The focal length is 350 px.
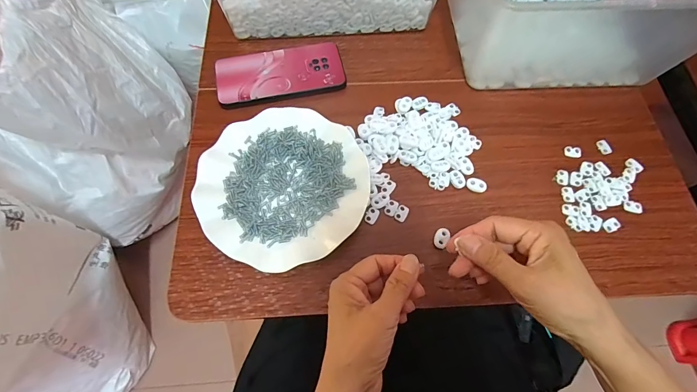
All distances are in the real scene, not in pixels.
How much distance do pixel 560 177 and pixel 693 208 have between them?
0.147 m

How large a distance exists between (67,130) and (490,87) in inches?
24.99

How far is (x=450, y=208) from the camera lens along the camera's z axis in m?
0.396

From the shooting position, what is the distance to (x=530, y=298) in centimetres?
26.5

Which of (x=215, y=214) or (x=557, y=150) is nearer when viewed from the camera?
(x=215, y=214)

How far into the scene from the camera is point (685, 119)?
494 millimetres

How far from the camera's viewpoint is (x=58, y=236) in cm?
58.2

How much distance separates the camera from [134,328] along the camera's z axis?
73.7 centimetres

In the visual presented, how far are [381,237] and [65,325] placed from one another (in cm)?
61.5

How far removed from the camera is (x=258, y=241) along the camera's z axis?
1.185ft

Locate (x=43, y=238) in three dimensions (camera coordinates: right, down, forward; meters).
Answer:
(-0.475, 0.067, 0.548)

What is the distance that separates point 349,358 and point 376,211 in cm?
17.4

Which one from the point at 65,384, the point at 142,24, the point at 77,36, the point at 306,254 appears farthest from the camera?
the point at 142,24

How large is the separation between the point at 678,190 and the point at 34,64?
33.26 inches

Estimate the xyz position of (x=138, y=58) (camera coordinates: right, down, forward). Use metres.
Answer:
(-0.394, -0.257, 0.658)

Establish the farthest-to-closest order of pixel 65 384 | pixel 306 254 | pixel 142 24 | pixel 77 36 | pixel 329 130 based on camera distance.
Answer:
pixel 142 24
pixel 65 384
pixel 77 36
pixel 329 130
pixel 306 254

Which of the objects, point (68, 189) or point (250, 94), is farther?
point (68, 189)

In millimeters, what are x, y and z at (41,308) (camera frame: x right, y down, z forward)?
(-505, 185, 576)

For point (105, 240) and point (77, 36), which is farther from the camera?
point (105, 240)

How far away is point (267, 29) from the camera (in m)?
0.481

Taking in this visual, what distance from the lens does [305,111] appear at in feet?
1.369

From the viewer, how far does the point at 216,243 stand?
352 mm

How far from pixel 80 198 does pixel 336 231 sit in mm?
574
